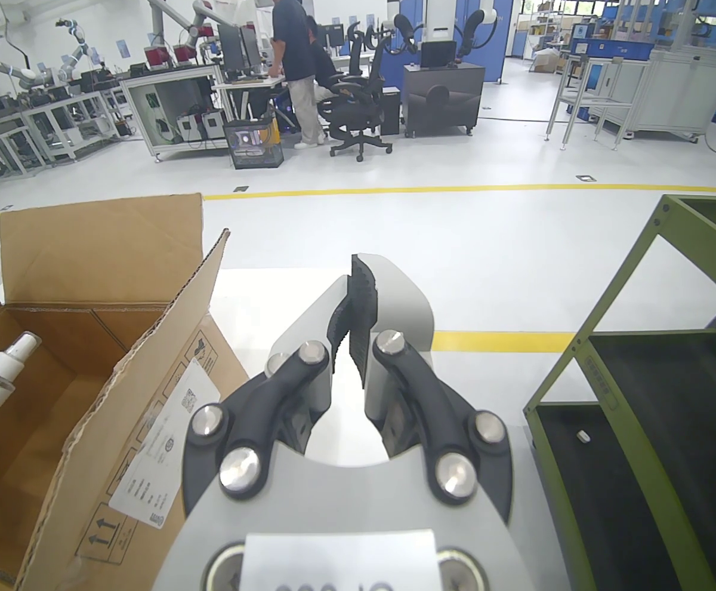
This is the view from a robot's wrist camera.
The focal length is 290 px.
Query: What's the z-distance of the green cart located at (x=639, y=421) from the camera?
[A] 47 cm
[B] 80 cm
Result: [A]
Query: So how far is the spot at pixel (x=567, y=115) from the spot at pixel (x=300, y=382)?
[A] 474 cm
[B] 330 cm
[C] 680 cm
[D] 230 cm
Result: [A]
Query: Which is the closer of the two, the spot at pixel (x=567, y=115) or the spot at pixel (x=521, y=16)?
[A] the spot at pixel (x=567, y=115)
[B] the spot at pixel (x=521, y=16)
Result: [A]
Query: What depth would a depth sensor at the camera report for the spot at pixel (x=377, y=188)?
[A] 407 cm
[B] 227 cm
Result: [B]
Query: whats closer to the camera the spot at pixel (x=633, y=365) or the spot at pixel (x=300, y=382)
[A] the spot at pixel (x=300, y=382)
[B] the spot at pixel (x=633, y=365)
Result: [A]
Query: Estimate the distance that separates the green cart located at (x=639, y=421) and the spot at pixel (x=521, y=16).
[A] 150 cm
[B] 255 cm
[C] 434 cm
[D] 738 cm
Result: [D]
